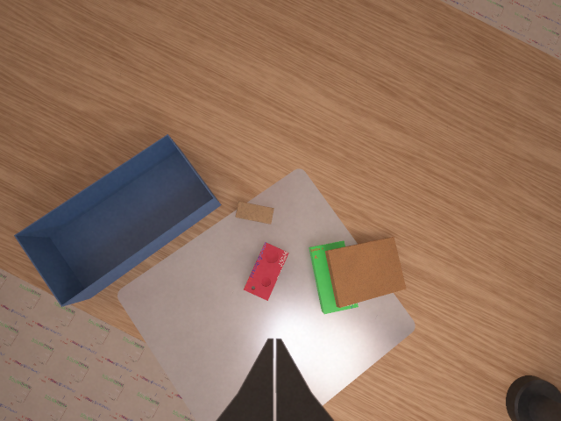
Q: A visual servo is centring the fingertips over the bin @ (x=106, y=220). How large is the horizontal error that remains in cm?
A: 23.8
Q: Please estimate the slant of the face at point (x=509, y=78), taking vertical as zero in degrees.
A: 90
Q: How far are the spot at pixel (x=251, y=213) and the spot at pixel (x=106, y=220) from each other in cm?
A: 24.3
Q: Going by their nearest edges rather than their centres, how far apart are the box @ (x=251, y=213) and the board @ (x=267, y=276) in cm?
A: 3.2
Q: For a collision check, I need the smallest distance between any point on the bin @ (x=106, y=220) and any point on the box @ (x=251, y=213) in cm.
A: 2.9
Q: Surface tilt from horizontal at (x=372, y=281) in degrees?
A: 14
